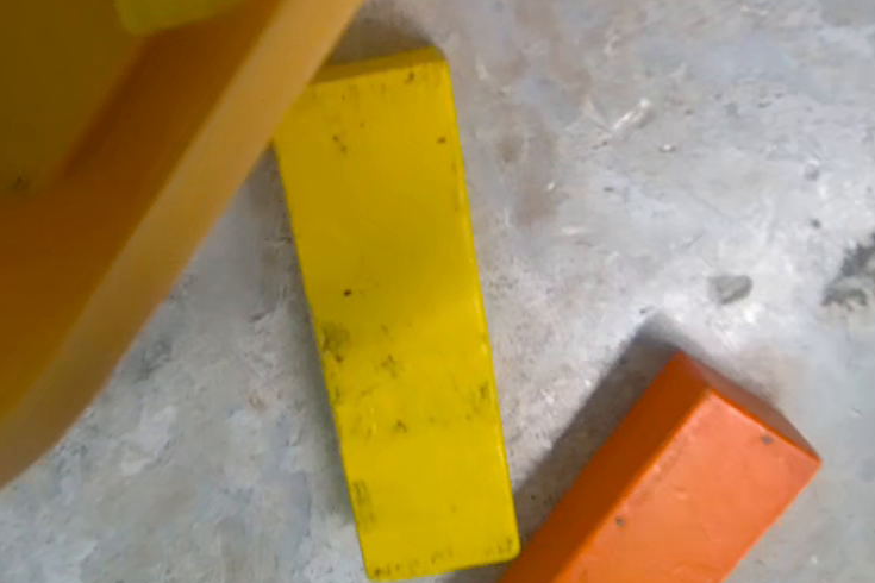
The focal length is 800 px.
- To place a cup beside the yellow brick at (x=369, y=137) on the side away from the orange bar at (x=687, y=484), should it go left or right of the yellow brick at (x=369, y=137) in the image?
= left
- Does a band rising from the image's bottom edge touch the orange bar before it touches the yellow brick at (x=369, y=137)?
= yes
- To make the centring error on the orange bar worse, should the camera be rotated left or right?
= left
